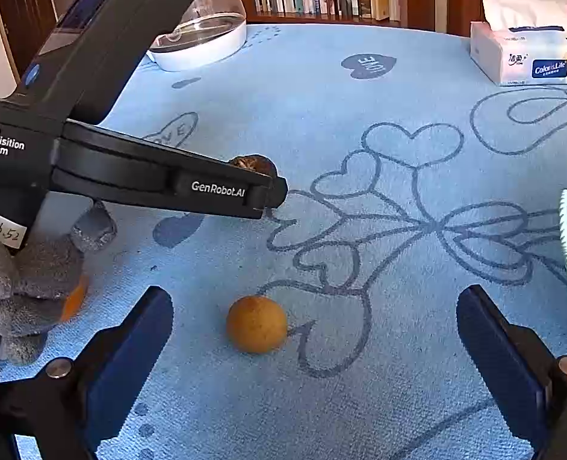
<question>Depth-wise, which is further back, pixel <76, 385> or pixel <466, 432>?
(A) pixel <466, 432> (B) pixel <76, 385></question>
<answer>A</answer>
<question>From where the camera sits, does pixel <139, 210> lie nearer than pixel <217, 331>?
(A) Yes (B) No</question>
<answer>B</answer>
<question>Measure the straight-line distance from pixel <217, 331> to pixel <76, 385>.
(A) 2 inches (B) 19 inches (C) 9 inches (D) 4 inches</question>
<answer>D</answer>
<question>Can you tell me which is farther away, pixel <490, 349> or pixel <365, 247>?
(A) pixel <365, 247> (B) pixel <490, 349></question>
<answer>A</answer>
